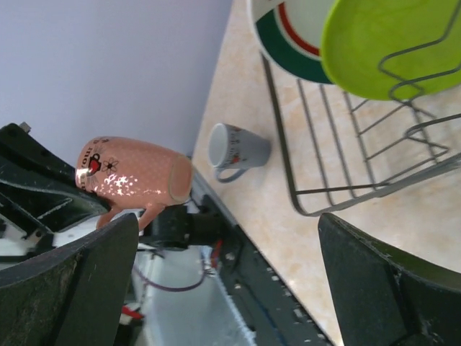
(1) Could the gripper sweep through the whole right half of the photo and hit the pink mug?
Solution: no
(2) Seen from the wrist camera, if a straight sideways move brings the gripper against the pink mug, which side of the pink mug, left or right, stays untouched?
Solution: left
(3) With x growing to the right, is centre_x minus the lime-green plate at pixel x=373, y=28's x greater than zero?
Solution: no
